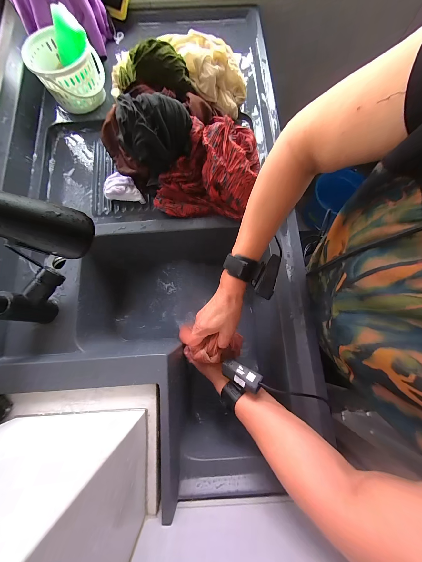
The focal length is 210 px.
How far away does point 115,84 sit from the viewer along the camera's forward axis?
486 millimetres

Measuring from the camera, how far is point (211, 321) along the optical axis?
1.132ft

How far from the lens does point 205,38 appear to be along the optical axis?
44.1 cm

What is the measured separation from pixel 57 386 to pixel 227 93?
67.7cm

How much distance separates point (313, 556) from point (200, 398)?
0.946 feet

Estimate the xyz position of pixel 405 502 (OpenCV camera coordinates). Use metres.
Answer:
(0.170, 0.194, 0.184)

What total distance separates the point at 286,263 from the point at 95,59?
2.136 feet

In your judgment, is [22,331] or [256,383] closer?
[256,383]

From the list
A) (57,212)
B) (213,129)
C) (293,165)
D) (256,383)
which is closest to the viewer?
(57,212)

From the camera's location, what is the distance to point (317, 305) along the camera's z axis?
384 mm

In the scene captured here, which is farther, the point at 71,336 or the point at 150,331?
the point at 150,331

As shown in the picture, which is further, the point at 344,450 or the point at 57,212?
the point at 344,450

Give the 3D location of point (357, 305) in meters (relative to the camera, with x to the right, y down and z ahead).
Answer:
(0.161, 0.026, 0.230)

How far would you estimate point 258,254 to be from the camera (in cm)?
32.2

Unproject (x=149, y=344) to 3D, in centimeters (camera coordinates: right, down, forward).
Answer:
(-15.5, 15.9, 52.7)

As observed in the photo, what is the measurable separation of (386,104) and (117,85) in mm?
562

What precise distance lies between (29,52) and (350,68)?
1.145m

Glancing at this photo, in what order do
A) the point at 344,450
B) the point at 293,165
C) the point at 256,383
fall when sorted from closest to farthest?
the point at 293,165, the point at 256,383, the point at 344,450

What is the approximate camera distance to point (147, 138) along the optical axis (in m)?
0.363

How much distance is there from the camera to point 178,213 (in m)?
0.450

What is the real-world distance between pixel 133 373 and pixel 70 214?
262 millimetres

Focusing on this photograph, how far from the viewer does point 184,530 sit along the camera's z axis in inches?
11.48

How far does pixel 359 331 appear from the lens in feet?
0.722
